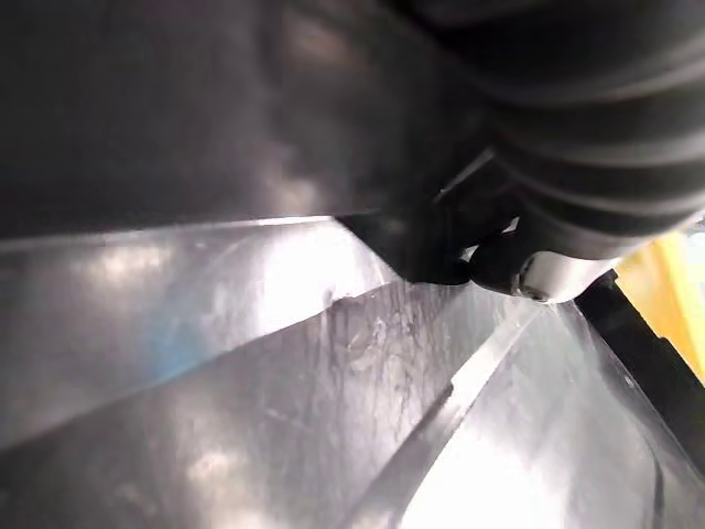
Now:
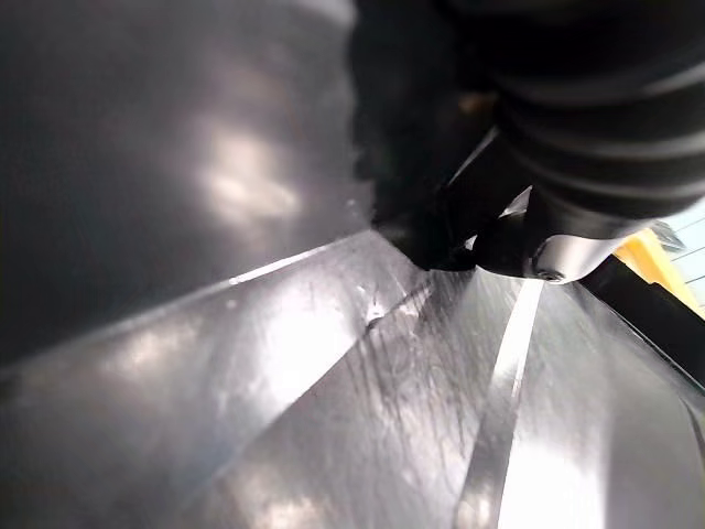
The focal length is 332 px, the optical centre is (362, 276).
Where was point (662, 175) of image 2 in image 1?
on the gripper
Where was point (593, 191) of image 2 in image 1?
on the gripper
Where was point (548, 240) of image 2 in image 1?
on the gripper
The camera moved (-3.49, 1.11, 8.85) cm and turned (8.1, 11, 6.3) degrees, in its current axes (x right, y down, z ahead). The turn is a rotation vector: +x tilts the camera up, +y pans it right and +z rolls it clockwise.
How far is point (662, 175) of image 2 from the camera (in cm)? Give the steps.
Same point in image 1: it moves with the camera, so can't triangulate
Estimated depth ≈ 5.1 cm
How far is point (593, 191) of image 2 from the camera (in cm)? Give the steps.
Same point in image 1: it moves with the camera, so can't triangulate
Estimated depth ≈ 5.9 cm
